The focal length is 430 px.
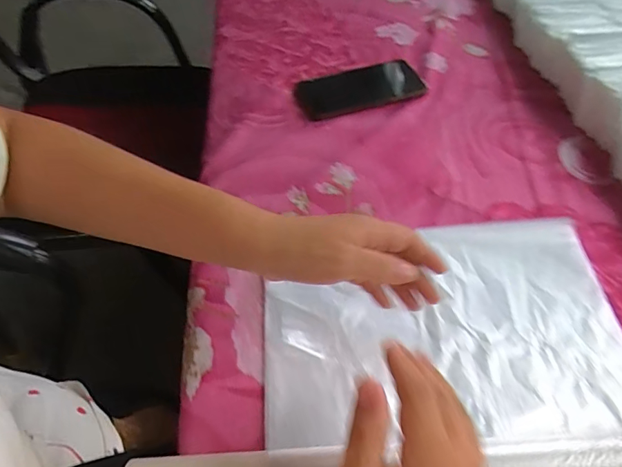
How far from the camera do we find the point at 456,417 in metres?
0.222

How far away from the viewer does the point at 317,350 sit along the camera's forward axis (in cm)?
36.3

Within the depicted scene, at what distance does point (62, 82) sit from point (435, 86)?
77.0 centimetres

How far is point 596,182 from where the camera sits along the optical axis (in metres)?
0.479

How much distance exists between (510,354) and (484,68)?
1.324ft

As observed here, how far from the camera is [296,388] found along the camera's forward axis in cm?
34.9

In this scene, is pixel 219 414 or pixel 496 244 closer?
pixel 219 414

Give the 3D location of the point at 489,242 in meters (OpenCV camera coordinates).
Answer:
(0.174, 0.008, 0.420)

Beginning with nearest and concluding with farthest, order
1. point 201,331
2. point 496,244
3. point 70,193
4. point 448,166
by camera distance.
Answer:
point 70,193 → point 201,331 → point 496,244 → point 448,166

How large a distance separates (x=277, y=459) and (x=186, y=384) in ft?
0.362

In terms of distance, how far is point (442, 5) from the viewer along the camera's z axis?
0.674 meters

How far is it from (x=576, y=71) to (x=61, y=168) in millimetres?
557

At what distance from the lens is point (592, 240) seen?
429 millimetres

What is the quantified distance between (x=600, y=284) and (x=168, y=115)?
0.806 m

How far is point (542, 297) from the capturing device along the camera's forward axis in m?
0.392

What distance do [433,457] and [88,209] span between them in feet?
0.880

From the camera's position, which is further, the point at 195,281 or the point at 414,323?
the point at 195,281

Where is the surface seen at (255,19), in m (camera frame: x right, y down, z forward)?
(-0.083, -0.322, 0.650)

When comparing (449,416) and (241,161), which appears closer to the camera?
(449,416)

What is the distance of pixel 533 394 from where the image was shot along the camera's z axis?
1.132ft

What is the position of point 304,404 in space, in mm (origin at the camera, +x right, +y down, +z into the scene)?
(-6, 137, 344)

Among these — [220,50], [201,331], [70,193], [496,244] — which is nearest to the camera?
[70,193]

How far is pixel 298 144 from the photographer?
514 mm
